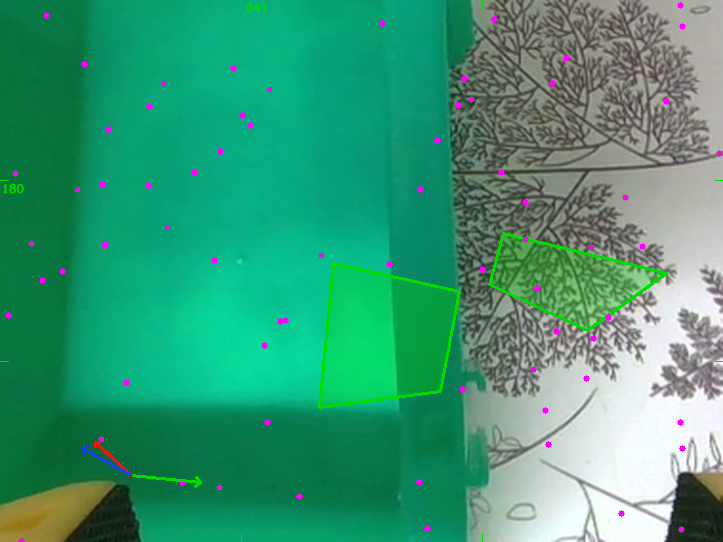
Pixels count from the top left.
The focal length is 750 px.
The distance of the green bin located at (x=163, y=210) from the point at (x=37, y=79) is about 4.7 centimetres.
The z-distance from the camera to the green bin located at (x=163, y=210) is 20.7 centimetres.
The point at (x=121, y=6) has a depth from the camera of 21.4 centimetres.
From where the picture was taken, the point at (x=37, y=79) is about 19.4 centimetres away.
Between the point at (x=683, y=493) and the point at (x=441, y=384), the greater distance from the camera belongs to the point at (x=441, y=384).
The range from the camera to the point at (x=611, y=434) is 18.3 centimetres.
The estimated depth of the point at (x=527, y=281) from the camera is 19.0 centimetres.
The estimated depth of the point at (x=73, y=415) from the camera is 20.7 centimetres.
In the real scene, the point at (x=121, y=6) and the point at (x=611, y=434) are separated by 17.8 centimetres, point to point.
